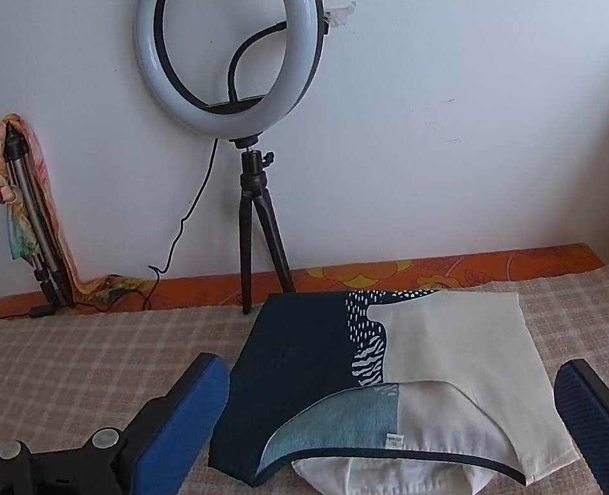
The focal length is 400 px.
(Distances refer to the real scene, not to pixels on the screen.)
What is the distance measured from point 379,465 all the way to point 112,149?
20.52 inches

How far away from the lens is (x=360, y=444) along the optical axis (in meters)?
0.294

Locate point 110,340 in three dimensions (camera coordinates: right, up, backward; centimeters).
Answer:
(-28.6, -13.1, -51.4)

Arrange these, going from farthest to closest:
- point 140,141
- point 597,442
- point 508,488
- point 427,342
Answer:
point 140,141 → point 427,342 → point 508,488 → point 597,442

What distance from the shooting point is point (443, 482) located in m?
0.266

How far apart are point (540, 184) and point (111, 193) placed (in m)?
0.656

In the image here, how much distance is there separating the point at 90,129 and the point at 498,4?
58.5 centimetres

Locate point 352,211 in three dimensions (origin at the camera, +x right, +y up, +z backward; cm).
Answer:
(6.7, 5.1, -55.8)

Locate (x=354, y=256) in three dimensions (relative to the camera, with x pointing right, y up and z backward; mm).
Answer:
(76, -14, -597)

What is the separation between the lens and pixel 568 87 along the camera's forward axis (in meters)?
0.435

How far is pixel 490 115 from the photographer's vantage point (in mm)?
471

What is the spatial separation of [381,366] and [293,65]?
296mm

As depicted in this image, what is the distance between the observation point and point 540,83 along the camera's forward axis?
43.8cm

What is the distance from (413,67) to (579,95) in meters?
0.256

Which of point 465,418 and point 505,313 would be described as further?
point 505,313

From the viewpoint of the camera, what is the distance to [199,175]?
0.539 m

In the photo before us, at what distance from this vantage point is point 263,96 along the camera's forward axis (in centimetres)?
40.3

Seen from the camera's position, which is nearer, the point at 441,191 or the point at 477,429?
the point at 477,429

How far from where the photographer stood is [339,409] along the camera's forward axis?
1.041 feet

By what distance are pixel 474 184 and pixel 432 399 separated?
0.336 m

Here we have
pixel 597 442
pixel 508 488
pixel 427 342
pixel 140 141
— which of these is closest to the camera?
pixel 597 442

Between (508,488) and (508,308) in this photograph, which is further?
(508,308)

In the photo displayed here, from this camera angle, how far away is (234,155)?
52.0cm
